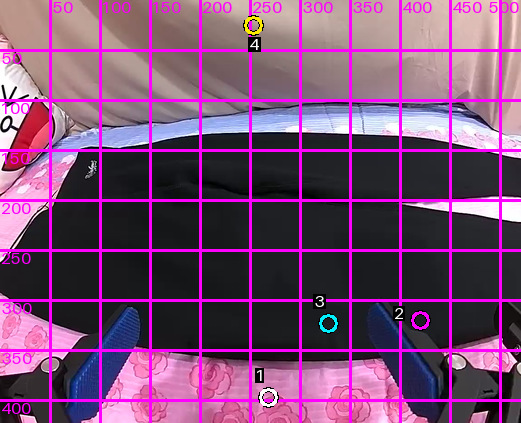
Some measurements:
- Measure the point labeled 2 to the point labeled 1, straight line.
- 15.0 cm
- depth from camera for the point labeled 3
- 21.6 cm
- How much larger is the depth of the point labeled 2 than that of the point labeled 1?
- 4.2 cm
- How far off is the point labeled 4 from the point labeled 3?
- 42.1 cm
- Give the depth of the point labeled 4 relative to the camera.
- 37.3 cm
